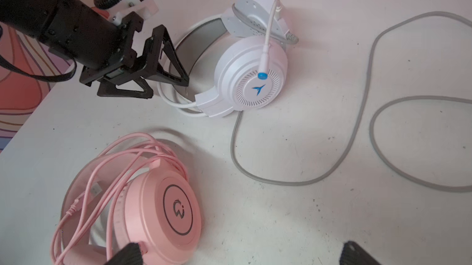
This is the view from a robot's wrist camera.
In the gripper's camera frame, the direction toward the white headphones seen at (x=251, y=69) is up.
Measured at the fingertips, my distance to the pink headphones seen at (x=154, y=216) is 12.4 centimeters.
Relative to the gripper, the white headphones seen at (x=251, y=69) is on the right.
